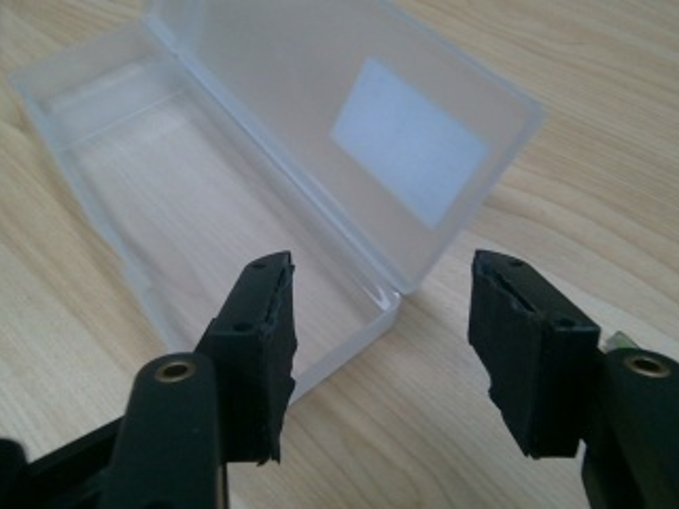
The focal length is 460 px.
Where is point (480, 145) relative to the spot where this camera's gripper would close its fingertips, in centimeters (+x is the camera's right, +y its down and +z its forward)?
(3.1, -4.0, 2.1)

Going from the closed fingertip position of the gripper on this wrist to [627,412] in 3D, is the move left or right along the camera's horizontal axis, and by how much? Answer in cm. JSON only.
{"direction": "right", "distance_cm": 2.7}

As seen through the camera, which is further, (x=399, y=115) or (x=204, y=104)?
(x=204, y=104)

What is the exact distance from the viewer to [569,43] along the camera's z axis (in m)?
0.25

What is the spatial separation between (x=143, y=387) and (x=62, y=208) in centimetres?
17.4

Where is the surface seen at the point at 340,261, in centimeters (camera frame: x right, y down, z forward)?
(0.0, 0.3, 18.6)

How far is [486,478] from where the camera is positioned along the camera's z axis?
0.473 ft

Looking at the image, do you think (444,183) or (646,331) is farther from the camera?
(646,331)

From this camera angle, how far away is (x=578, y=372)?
72 millimetres

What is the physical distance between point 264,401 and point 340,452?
8.6 centimetres

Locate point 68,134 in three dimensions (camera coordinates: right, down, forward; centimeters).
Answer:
(-13.4, -5.9, 22.8)

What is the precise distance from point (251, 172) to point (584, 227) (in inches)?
5.75

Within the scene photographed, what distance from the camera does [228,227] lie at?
0.644 feet

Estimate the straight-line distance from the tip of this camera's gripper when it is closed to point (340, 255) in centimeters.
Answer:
7.6

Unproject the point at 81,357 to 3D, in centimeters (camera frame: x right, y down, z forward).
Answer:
(-9.5, 3.8, 17.0)

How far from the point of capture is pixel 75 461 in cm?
6.2

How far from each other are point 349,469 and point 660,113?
0.22 meters

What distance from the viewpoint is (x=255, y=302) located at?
0.272 ft

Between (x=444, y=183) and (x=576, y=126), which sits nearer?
(x=444, y=183)

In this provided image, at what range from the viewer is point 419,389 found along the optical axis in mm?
159

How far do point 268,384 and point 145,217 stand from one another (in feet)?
0.49

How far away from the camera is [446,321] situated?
0.17m

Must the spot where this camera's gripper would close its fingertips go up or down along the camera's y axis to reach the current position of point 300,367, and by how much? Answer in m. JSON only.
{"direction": "down", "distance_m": 0.032}

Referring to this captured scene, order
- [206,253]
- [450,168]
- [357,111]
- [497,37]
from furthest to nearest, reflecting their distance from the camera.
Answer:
[497,37]
[206,253]
[357,111]
[450,168]

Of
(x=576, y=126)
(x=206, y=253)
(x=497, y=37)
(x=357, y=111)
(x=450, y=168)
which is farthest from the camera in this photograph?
(x=497, y=37)

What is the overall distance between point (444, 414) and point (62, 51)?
27.7cm

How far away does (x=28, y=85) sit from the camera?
0.25 meters
